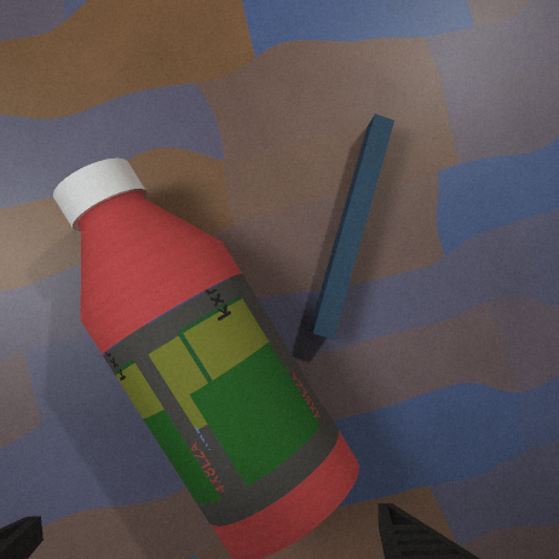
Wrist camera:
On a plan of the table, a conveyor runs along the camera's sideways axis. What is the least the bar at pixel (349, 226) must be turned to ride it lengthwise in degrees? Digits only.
74

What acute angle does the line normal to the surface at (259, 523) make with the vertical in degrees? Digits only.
18

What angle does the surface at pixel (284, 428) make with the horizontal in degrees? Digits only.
28

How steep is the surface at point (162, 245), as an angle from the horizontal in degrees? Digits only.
39

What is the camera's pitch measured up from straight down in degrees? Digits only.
4

